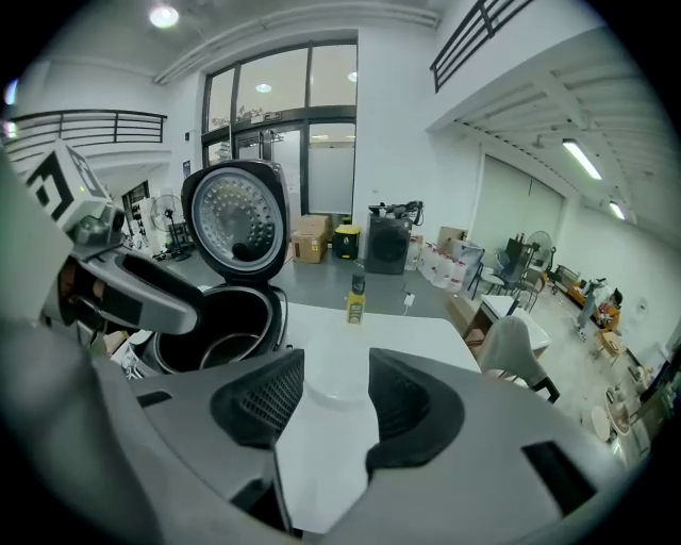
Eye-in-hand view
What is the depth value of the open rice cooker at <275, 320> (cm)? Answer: 27.6cm.
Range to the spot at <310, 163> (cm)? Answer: 269.7cm.
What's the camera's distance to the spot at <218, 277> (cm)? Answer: 213.9cm.
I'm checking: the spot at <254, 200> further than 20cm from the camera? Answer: Yes.
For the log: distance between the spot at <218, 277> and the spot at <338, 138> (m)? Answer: 3.098m.
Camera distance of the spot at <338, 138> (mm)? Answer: 2442mm.
